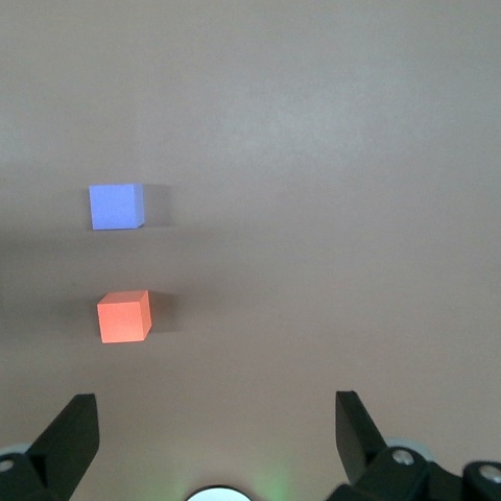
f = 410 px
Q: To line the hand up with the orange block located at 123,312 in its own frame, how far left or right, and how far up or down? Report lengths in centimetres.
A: Move the gripper 15.8 centimetres left and 7.5 centimetres down.
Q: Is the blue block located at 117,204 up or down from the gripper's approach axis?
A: To aim directly at the blue block located at 117,204, the end effector must shift, in its own frame, up.
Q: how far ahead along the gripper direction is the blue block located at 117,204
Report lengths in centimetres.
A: Around 39.7 centimetres to go.
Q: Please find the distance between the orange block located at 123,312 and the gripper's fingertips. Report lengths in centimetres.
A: 44.7 centimetres.
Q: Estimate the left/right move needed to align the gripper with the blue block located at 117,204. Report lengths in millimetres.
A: I'd say 157 millimetres left.
